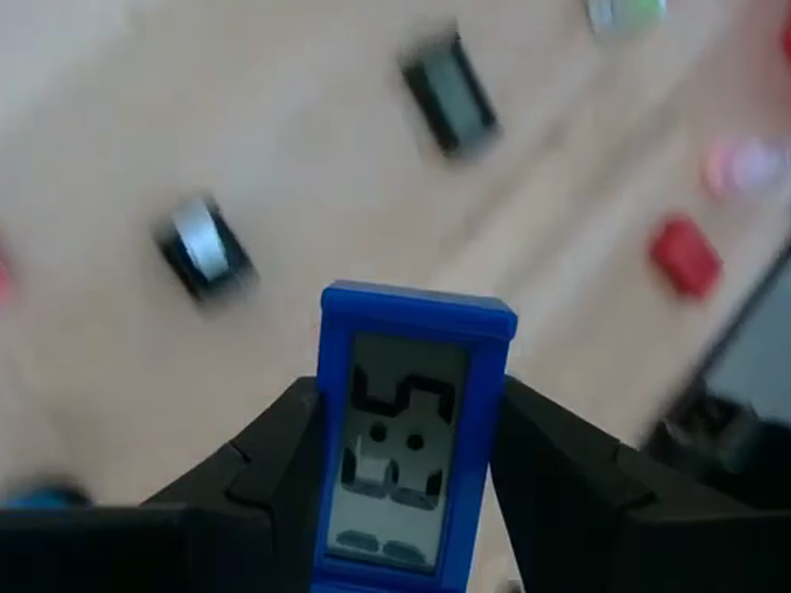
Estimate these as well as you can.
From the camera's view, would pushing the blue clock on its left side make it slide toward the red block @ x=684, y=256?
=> Yes
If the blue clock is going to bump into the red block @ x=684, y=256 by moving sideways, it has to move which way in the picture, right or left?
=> Right
